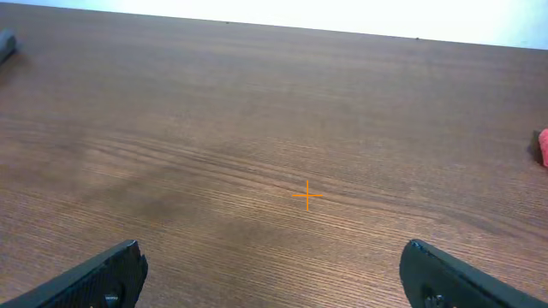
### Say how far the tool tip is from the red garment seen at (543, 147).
374 millimetres.

